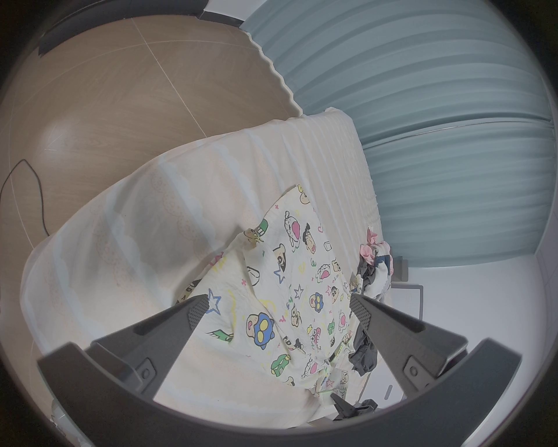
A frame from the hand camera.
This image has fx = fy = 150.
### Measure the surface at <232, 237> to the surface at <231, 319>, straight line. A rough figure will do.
approx. 93 millimetres

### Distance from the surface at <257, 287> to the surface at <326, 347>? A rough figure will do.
approx. 329 millimetres

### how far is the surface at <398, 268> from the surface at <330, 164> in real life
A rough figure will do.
approx. 2089 millimetres

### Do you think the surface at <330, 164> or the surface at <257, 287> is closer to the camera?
the surface at <257, 287>

